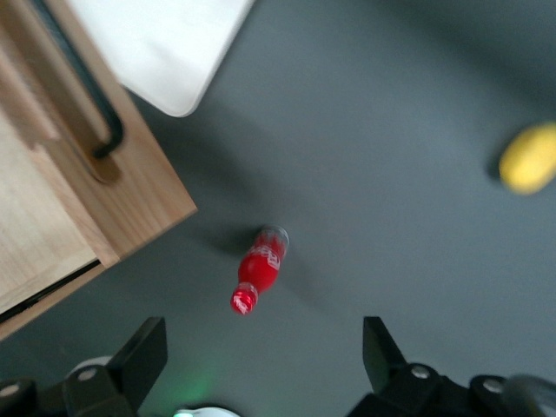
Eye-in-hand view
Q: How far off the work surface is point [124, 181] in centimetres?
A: It's 25.8 cm up.
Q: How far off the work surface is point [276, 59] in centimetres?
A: Its height is 0.0 cm.
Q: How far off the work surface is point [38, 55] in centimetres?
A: It's 26.8 cm up.
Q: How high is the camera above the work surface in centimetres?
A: The camera is at 50.7 cm.
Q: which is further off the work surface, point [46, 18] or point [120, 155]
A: It's point [46, 18].
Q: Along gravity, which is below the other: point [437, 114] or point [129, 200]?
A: Point [437, 114] is lower.
